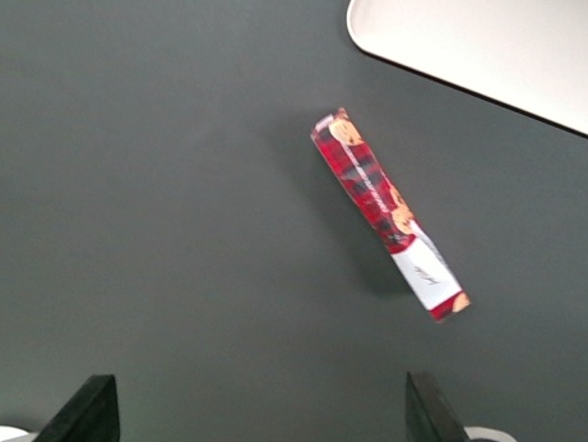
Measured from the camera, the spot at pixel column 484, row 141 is 55 cm away.
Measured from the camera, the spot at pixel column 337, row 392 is 62 cm away.
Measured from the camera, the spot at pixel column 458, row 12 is 52 cm away.
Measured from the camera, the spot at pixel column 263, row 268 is 59 cm away.
